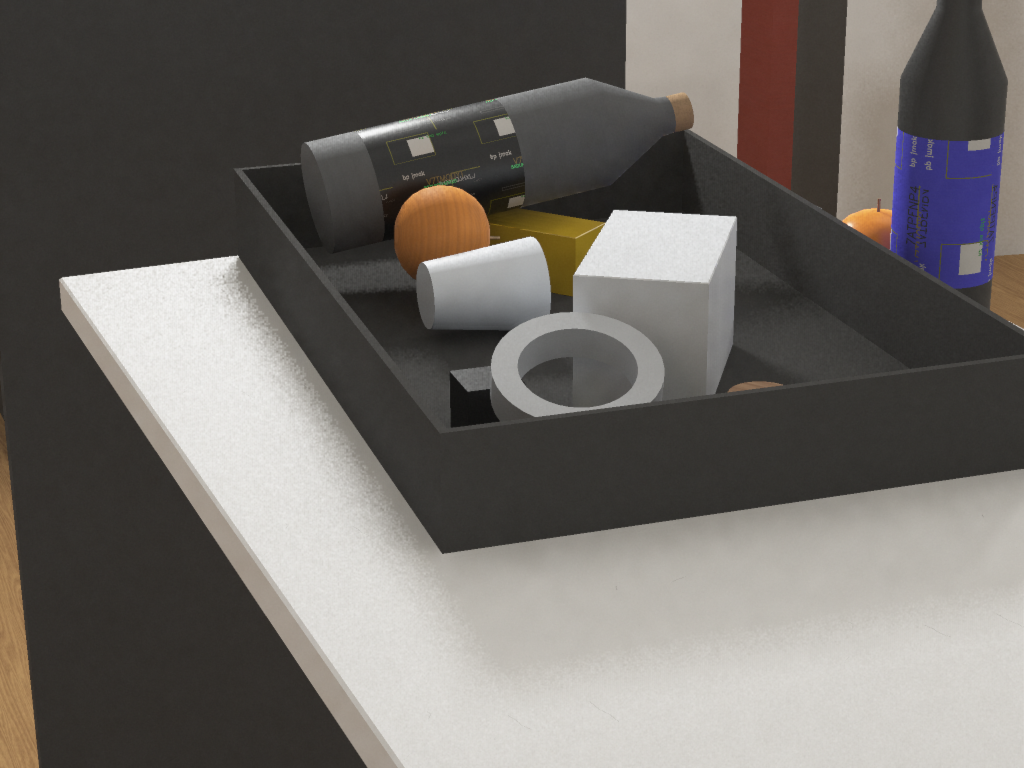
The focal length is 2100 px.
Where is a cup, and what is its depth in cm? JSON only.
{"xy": [485, 287], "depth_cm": 150.9}
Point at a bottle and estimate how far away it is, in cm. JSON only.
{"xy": [484, 155], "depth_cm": 161.2}
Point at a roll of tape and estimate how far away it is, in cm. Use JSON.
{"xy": [575, 342], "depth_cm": 135.9}
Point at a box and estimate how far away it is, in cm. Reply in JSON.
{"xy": [660, 299], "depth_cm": 136.3}
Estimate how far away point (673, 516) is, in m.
1.25
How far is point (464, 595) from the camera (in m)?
1.16
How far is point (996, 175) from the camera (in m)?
1.51
